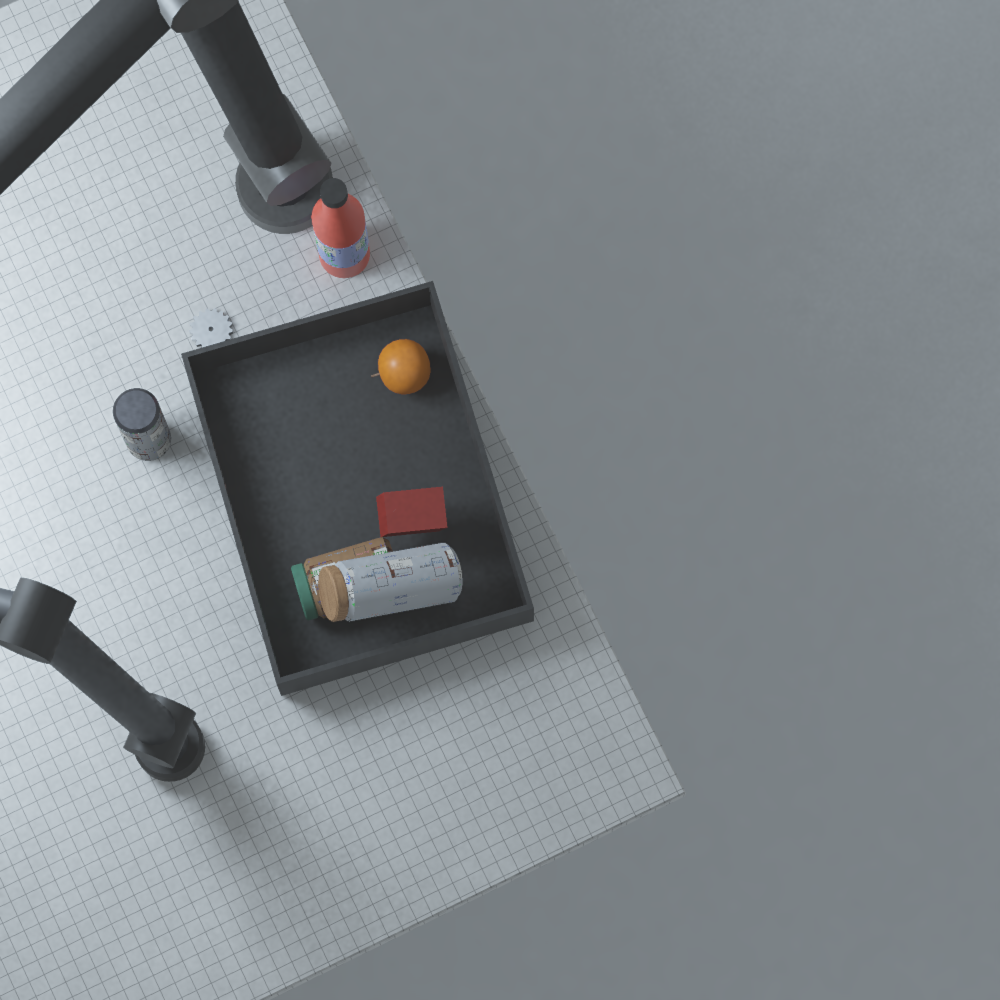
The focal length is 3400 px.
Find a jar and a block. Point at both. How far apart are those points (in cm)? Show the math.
Jar: pixel (390, 582), depth ≈ 375.5 cm
Block: pixel (411, 511), depth ≈ 380.8 cm
Gap across the image ≈ 8.1 cm
Depth gap = 380.8 − 375.5 = 5.3 cm
Distance = √(gap across the image² + depth gap²) = √(8.1² + 5.3²) = 9.7 cm
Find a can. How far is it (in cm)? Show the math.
Position in the image: (142, 424)
Edge pixels: (121, 433), (162, 414)
Size in the image = √((162 − 121)² + (433 − 414)²) = 45 px
Physical size ≈ 5.0 cm
Distance = focal length × physical size / size in the image = 3400 × 5.0 / 45 = 377.8 cm
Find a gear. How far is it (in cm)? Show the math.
Position in the image: (209, 323)
Edge pixels: (189, 332), (227, 321)
Size in the image = √((227 − 189)² + (332 − 321)²) = 40 px
Physical size ≈ 4.6 cm
Distance = focal length × physical size / size in the image = 3400 × 4.6 / 40 = 391.0 cm
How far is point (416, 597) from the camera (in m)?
3.77
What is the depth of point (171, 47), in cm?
404.7
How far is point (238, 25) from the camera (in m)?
3.40
